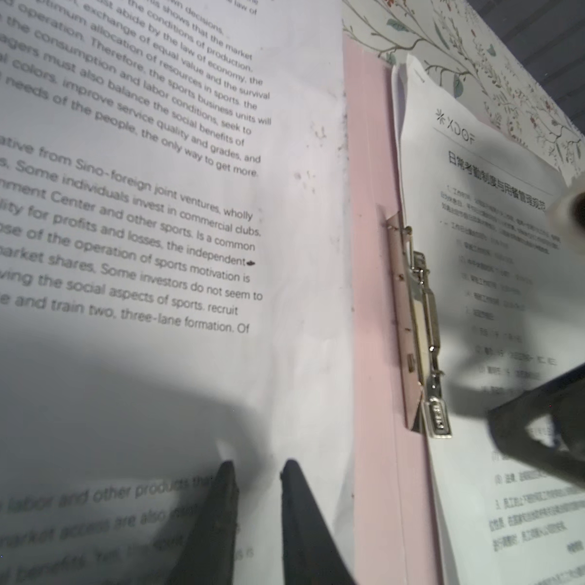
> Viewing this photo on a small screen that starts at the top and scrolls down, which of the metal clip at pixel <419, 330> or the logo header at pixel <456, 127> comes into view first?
the logo header
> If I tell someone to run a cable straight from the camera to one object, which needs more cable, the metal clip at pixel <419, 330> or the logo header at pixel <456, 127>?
the logo header
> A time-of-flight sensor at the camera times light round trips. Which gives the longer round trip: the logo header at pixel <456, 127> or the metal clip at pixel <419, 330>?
the logo header
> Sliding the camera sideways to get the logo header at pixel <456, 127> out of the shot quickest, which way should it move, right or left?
left
